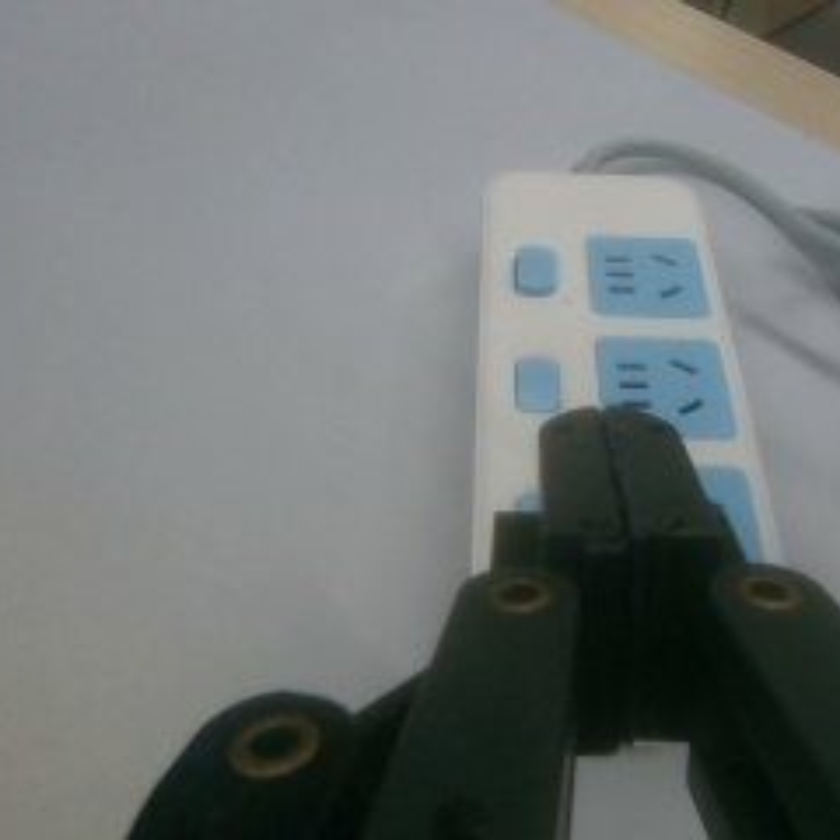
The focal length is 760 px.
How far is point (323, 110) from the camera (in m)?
0.32
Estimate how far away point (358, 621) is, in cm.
18.8
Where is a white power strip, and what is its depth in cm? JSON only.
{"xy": [603, 334], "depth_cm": 21.0}
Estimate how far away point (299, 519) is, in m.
0.20
